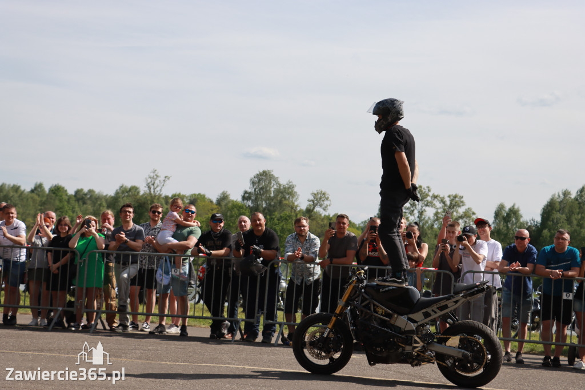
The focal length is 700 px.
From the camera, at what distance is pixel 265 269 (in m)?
11.0

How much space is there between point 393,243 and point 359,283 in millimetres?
608

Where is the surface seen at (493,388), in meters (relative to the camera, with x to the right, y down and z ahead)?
(2.06, 1.98, 7.15)

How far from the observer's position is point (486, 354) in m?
6.96

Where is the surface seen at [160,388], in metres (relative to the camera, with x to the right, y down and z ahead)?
(-1.18, 1.73, 6.25)

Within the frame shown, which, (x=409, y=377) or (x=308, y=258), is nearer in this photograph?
(x=409, y=377)

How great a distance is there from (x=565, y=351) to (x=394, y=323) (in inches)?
272

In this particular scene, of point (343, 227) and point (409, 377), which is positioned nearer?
point (409, 377)

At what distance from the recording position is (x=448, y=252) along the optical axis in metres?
10.7

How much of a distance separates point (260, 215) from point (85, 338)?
130 inches

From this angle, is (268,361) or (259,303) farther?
(259,303)

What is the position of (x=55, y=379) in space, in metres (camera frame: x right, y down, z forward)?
(-2.20, 1.71, 6.48)

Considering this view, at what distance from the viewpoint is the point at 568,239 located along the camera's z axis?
404 inches

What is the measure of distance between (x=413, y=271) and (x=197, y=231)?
376cm

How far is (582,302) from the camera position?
33.1 ft

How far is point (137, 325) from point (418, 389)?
613 centimetres

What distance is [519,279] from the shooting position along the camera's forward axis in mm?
10477

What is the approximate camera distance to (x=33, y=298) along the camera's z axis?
1180 centimetres

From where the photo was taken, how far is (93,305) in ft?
37.3

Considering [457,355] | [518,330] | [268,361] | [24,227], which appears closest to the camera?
[457,355]

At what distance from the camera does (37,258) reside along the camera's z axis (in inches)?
470

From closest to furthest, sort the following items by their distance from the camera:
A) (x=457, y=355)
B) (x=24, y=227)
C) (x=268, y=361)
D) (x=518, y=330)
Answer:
1. (x=457, y=355)
2. (x=268, y=361)
3. (x=518, y=330)
4. (x=24, y=227)

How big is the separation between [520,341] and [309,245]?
3.51 m
